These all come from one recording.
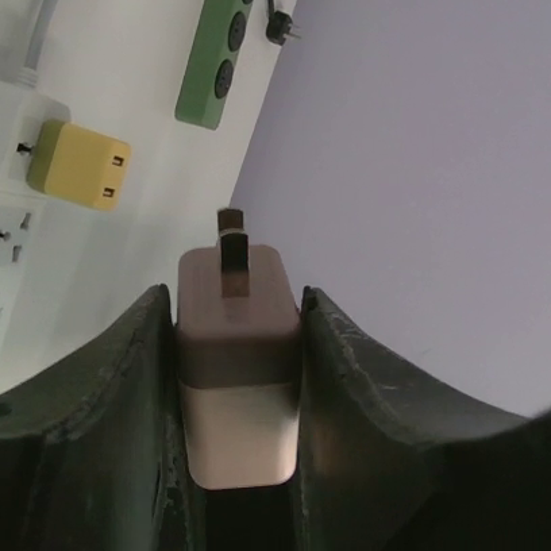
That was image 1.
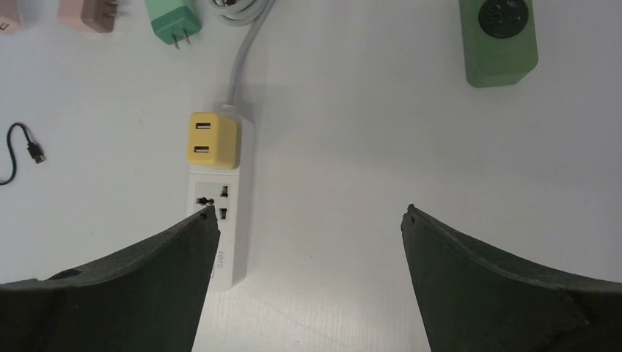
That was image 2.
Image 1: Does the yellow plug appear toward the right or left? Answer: left
